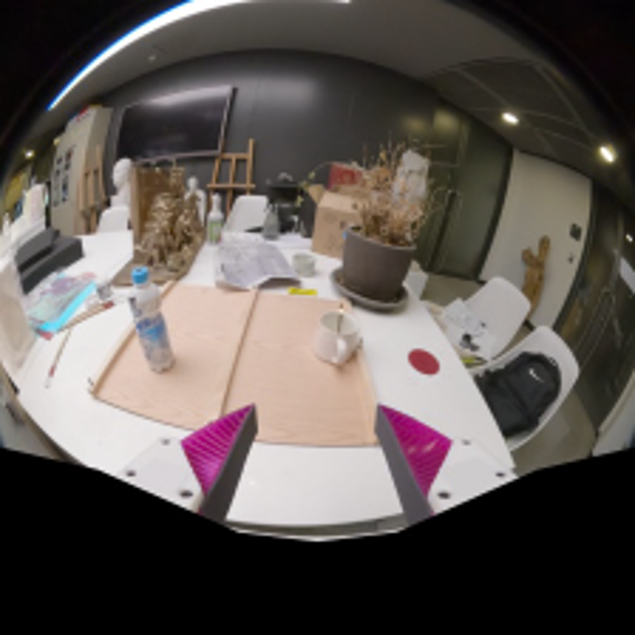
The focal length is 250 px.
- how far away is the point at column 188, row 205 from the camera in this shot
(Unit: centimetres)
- 81.6 cm.
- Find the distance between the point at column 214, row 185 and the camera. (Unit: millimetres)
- 2187 mm.
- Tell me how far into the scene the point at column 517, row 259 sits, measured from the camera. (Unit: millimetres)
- 2930 mm.
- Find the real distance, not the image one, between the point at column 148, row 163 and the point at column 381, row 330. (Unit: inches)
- 118.1 in.
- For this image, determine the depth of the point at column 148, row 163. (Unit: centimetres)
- 185.3 cm.
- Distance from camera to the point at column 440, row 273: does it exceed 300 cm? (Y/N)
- Y.
